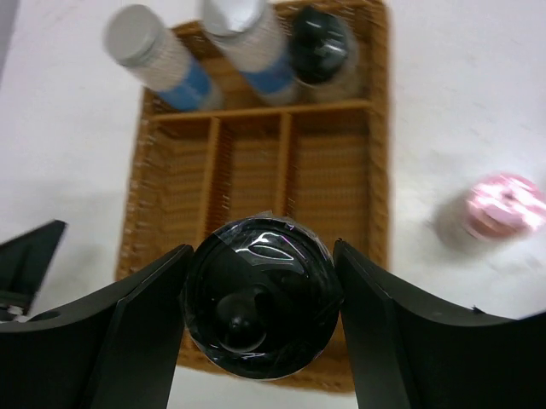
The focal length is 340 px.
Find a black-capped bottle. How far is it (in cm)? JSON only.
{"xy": [260, 307], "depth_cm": 11.1}
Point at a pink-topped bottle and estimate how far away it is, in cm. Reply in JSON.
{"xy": [499, 209], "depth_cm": 23.5}
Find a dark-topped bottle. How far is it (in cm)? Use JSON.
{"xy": [320, 51], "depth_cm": 28.6}
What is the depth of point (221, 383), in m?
0.381
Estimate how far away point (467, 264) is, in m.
0.328
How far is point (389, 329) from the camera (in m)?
0.077
